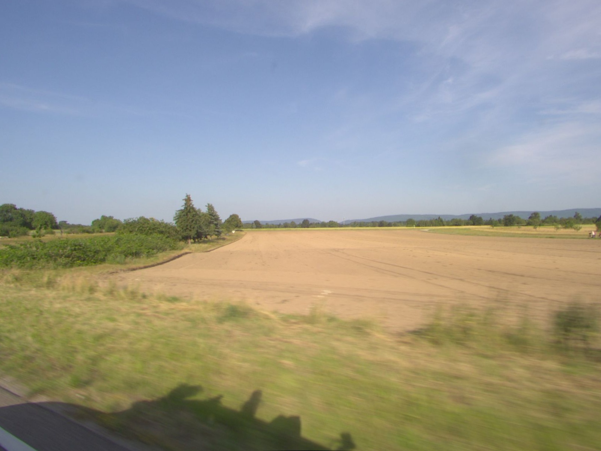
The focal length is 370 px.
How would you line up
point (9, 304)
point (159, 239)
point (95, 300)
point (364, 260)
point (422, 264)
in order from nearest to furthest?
point (9, 304) < point (95, 300) < point (422, 264) < point (364, 260) < point (159, 239)

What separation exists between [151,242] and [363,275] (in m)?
27.8

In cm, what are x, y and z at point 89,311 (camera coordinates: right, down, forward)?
(-456, 178, 802)

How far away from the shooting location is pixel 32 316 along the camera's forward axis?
24.2 ft

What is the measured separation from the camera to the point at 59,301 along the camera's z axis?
9.76 m

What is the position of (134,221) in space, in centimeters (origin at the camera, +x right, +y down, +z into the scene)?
(-2099, -47, 4709)

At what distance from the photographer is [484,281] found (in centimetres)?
1537

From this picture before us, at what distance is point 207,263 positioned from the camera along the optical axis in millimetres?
29699

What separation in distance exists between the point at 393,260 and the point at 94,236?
93.5 feet

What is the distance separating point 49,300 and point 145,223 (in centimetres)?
4068

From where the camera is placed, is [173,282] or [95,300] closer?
[95,300]

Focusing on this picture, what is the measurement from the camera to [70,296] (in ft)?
35.3

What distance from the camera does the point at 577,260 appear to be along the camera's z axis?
84.0ft

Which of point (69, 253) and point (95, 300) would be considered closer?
point (95, 300)

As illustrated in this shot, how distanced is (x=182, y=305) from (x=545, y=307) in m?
9.76

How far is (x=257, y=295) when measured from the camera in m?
12.8

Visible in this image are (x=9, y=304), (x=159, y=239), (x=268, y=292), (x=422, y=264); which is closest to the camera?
(x=9, y=304)

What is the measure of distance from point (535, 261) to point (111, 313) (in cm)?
2665

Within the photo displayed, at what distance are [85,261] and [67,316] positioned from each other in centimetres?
2200

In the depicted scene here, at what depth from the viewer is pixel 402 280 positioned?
1606 centimetres

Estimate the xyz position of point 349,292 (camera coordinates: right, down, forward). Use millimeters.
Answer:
(1719, 2280, 12950)

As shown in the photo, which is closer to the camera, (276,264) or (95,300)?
(95,300)

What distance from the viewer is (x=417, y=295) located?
484 inches
